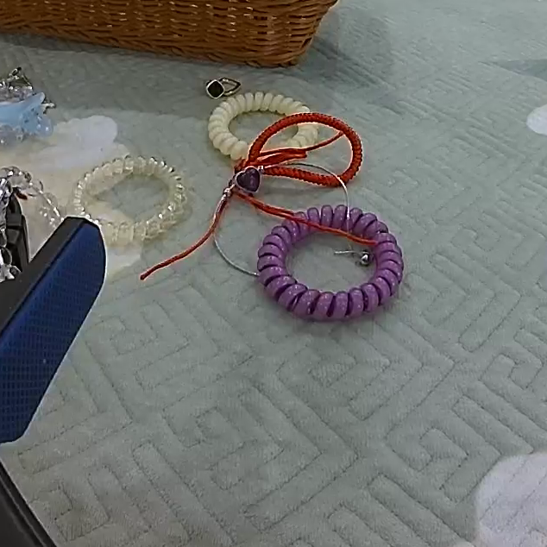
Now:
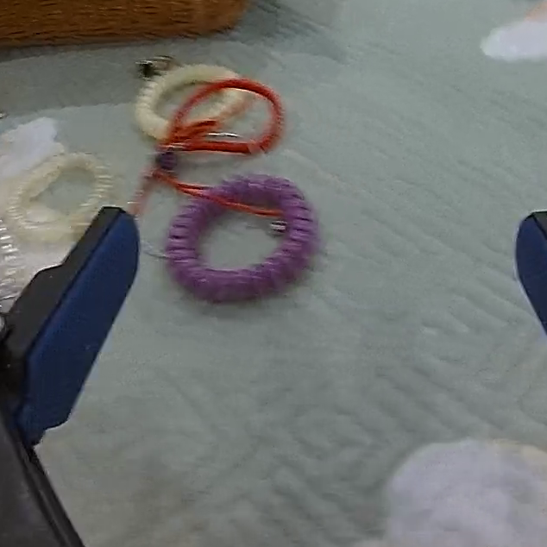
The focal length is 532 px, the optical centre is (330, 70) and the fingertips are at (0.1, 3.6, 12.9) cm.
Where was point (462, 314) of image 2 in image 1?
[530, 347]
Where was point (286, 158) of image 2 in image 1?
[362, 195]
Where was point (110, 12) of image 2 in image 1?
[179, 26]
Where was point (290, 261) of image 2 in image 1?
[384, 288]
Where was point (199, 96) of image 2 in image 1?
[280, 124]
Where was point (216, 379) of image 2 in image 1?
[316, 393]
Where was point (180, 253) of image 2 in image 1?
[278, 270]
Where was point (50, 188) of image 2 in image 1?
[114, 189]
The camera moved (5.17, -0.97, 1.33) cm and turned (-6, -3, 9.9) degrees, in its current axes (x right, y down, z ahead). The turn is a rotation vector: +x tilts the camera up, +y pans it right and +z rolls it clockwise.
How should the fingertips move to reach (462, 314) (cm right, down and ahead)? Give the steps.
In image 1: (530, 347)
Lens distortion: too large to triangulate
Depth by eye ≈ 14.9 cm
Right of the camera ≈ 4.1 cm
Down from the camera ≈ 7.6 cm
Offset = (right, down, depth) - fingertips = (4.1, 7.6, 14.9) - (0.1, 3.6, 12.9) = (4.0, 4.0, 2.0) cm
Between the fingers? no
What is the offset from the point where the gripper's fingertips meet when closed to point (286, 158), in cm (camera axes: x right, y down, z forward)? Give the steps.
In image 1: (362, 195)
Lens distortion: small
Without the rotation = (362, 195) rotated by (6, 3, -9.9) degrees = (405, 129)
Shift in x = 405 - 286 = 119 px
Pixels from centre = 405 - 330 = 75 px
Depth = (focal length · move right - pixels from centre · move ahead) / shift = (532 · 5.17 - 75 · 1.33) / 119 = (2750.44 - 99.75) / 119 = 2650.69 / 119 = 22.3 cm
Right of the camera = (x - centre x) · depth / focal length = (286 - 330) · 22.3 / 532 = -1.8 cm
Down from the camera = (y - centre y) · depth / focal length = (158 - 70) · 22.3 / 532 = 3.7 cm
Offset = (right, down, depth) - fingertips = (-1.8, 3.7, 22.3) - (0.1, 3.6, 12.9) = (-1.9, 0.1, 9.4) cm
Between the fingers? no
